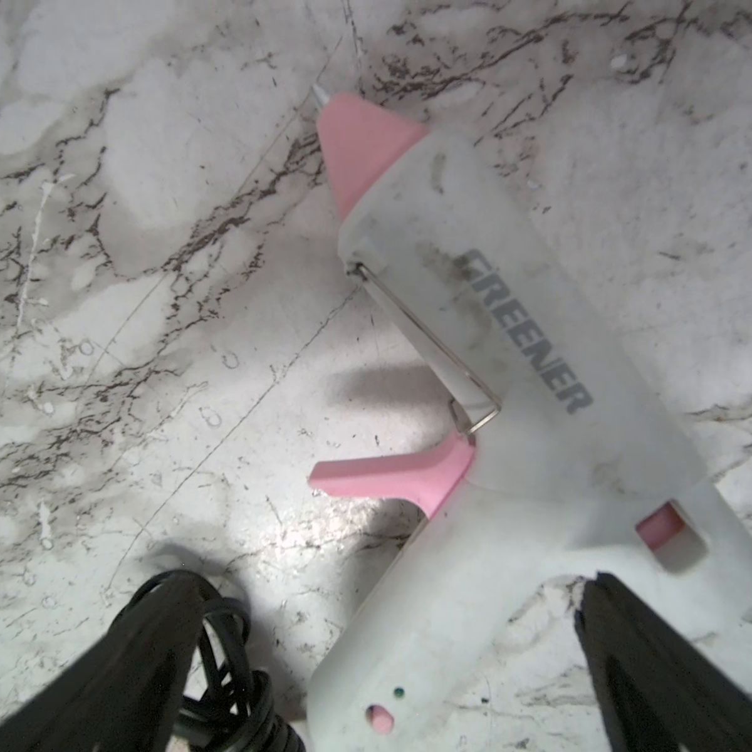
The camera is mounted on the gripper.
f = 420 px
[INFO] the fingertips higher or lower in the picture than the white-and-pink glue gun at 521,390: lower
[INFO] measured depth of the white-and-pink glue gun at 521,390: 4 in
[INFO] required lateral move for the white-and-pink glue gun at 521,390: right
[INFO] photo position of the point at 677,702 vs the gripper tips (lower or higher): lower
